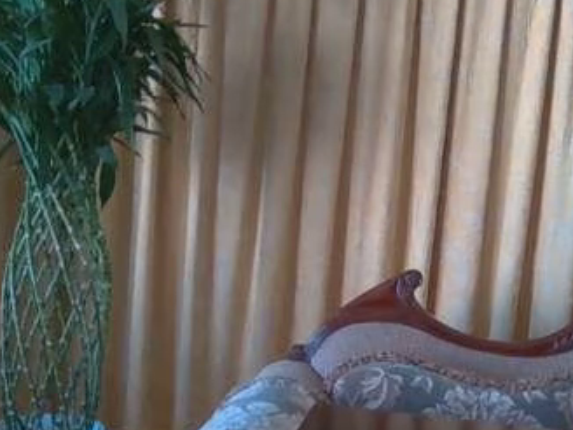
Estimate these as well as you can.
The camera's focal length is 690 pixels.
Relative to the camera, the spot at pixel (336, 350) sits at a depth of 6 ft.
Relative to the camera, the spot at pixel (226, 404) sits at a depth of 5 ft.
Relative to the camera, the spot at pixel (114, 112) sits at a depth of 7 ft.
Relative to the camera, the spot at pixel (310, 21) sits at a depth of 9 ft.
